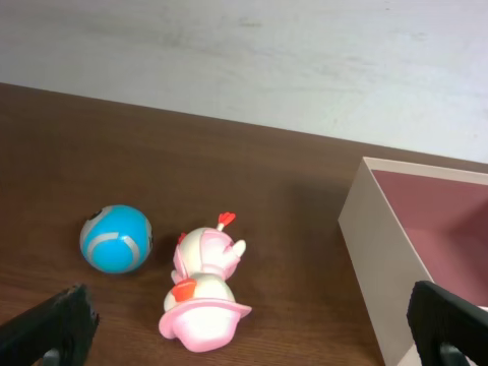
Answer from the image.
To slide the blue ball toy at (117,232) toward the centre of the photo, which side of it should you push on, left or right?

left

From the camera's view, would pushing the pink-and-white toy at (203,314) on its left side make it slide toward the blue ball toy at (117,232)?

no

